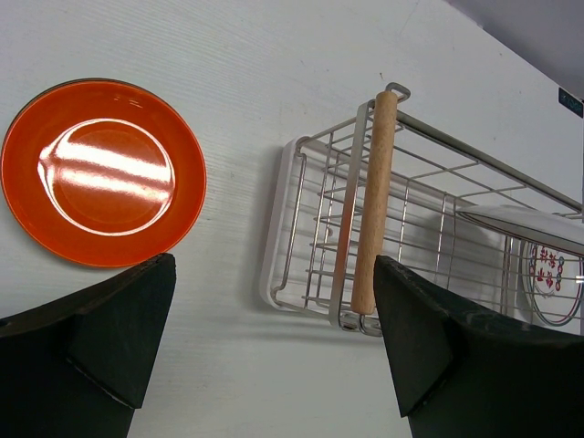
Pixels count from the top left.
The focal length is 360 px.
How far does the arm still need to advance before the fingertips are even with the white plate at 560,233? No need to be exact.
13 centimeters
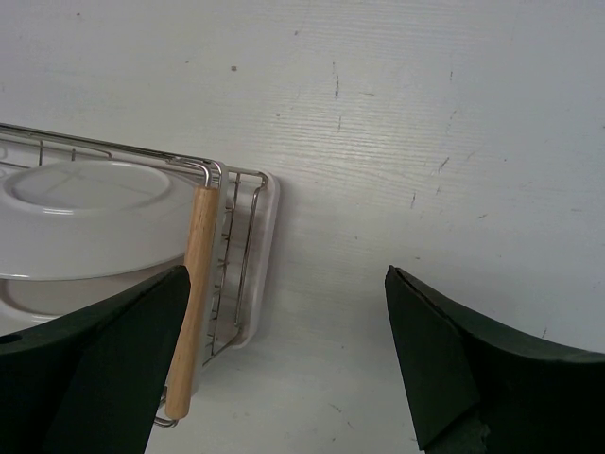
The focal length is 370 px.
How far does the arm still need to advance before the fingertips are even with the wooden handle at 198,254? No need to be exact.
4 centimeters
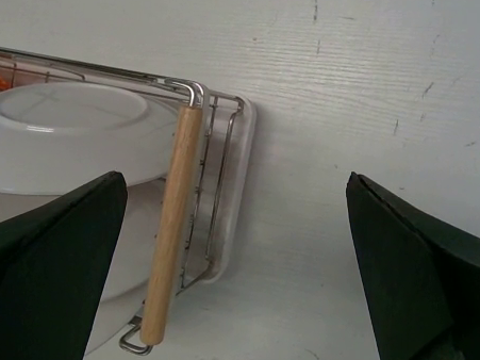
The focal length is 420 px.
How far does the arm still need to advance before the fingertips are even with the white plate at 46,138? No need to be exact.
8 centimeters
